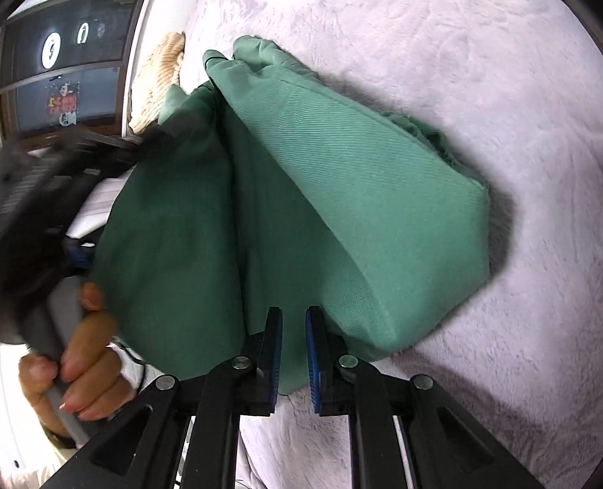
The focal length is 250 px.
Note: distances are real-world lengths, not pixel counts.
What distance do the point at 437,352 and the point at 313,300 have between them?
6.3 cm

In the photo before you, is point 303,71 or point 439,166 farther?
point 303,71

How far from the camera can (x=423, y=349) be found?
8.6 cm

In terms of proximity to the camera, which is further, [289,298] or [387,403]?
[289,298]

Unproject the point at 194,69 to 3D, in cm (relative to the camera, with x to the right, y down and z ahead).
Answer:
(-27.6, -47.0, 49.1)

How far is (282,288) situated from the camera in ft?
0.43

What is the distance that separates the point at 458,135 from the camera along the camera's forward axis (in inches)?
2.53

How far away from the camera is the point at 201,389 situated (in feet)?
0.22

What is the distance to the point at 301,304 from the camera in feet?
0.40

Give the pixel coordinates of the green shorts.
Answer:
(338, 203)

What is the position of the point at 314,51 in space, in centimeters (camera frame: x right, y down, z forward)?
(0.9, -11.8, 11.7)

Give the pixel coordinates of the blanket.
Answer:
(498, 79)

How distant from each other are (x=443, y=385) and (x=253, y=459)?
0.45 metres

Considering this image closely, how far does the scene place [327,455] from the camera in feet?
0.46

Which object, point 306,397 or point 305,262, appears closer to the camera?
point 305,262

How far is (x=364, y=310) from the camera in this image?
0.320ft

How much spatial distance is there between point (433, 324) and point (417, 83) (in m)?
0.09

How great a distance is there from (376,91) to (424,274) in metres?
0.08

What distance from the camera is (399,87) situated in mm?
79
